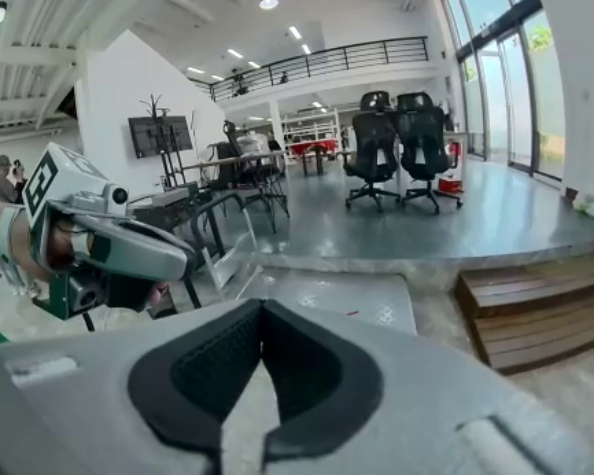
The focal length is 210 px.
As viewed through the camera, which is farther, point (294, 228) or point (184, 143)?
point (184, 143)

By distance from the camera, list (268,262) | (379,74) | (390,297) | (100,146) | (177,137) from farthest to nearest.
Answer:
(379,74)
(177,137)
(100,146)
(268,262)
(390,297)

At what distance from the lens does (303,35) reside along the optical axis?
15.385 feet

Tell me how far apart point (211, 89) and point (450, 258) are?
7970 mm

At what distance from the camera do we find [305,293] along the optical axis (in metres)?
1.356

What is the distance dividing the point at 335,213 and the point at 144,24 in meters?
7.746

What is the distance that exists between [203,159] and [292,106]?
405.8 centimetres

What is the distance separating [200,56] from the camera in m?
4.935

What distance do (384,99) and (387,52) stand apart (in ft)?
16.858

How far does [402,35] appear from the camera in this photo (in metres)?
4.072

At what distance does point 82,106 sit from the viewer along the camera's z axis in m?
1.569

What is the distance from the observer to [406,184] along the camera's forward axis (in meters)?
2.487

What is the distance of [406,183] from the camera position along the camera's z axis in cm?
250.0

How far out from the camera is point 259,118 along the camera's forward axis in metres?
6.495

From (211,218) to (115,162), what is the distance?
2.189 metres

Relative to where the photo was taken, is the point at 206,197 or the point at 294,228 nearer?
the point at 206,197

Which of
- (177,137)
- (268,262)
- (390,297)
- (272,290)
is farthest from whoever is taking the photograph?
(177,137)

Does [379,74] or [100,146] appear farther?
[379,74]

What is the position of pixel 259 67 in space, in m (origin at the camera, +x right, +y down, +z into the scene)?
(-1.069, -5.518, 5.341)

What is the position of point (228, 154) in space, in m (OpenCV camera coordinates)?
(-1.371, -1.663, 3.802)

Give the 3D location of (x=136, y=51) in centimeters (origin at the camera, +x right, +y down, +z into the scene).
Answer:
(-262.0, -304.0, 196.4)

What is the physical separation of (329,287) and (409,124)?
1.556m

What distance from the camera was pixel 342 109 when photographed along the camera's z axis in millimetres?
6198
